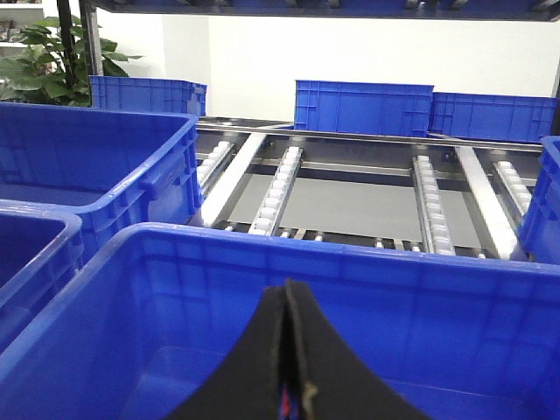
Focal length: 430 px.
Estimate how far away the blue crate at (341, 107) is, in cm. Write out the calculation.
Real size ~ 36.5 cm
Opposite edges: (296, 104), (429, 111)
Apparent size = sqrt((429 - 296)**2 + (111 - 104)**2) = 133 px
Distance = focal length * real size / apparent size = 430 * 36.5 / 133 = 118.0 cm
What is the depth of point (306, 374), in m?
0.075
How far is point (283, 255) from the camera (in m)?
0.385
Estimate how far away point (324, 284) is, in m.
0.392
